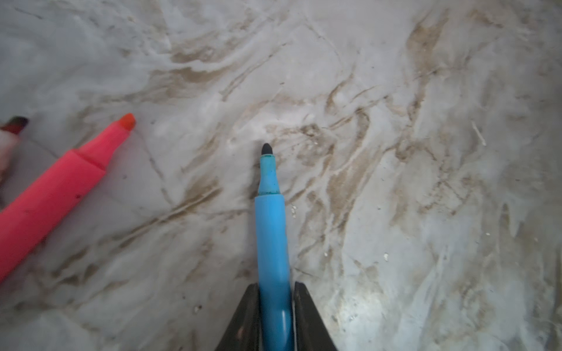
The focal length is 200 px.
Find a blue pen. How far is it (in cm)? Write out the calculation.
Pixel: (276, 307)
Edges: (257, 248), (287, 246)
Size in pixels = √((287 − 257)² + (248 − 246)²) = 30 px
Physical size ≈ 1.4 cm
Distance = focal length × physical size ÷ size in pixels = 200 × 1.4 ÷ 30 = 9.3 cm
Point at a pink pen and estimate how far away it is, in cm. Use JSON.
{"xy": [57, 198], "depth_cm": 7.9}
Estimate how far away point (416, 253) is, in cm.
11.7
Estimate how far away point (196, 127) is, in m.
0.105
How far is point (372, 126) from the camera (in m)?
0.125
